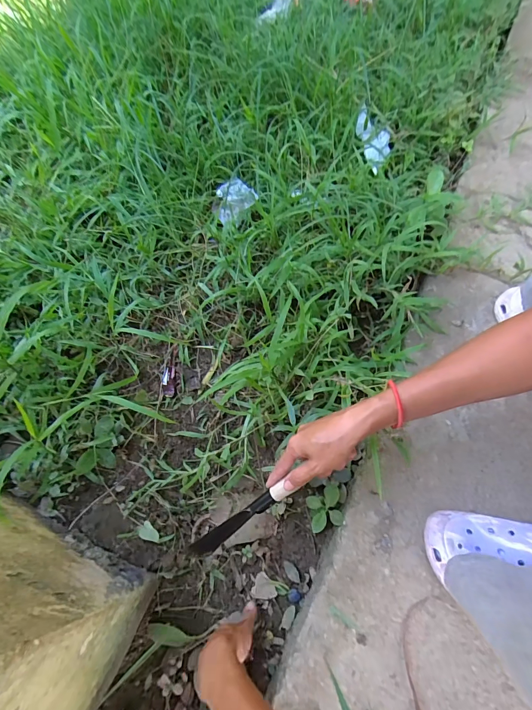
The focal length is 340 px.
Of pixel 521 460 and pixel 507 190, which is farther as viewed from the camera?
pixel 507 190

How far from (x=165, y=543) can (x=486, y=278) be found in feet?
2.363

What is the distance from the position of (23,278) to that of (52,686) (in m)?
0.646

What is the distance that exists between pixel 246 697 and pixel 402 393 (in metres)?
0.317

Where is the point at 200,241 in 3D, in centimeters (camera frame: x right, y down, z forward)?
(-13.5, -23.5, 69.4)

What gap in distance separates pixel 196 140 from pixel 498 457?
879mm

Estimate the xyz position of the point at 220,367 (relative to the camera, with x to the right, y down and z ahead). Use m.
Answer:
(-0.088, 0.024, 0.643)

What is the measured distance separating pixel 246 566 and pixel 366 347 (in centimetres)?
43.3

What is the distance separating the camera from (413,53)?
719mm

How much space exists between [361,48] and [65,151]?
26.82 inches

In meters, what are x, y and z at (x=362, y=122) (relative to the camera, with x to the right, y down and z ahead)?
(0.214, -0.513, 0.743)

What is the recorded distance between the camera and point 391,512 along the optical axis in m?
0.459

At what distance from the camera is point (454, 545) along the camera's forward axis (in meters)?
0.402

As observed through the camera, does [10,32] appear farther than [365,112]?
Yes

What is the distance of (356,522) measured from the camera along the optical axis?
0.460m

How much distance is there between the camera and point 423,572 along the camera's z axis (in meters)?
0.434

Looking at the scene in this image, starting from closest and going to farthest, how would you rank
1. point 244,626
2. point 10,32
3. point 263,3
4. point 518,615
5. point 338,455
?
1. point 518,615
2. point 338,455
3. point 244,626
4. point 10,32
5. point 263,3

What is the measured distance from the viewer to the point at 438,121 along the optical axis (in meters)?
0.737

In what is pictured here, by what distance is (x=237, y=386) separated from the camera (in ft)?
1.721

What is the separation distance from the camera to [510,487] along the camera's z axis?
469 mm

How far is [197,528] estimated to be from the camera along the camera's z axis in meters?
0.549

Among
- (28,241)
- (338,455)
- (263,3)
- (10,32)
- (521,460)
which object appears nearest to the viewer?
(338,455)
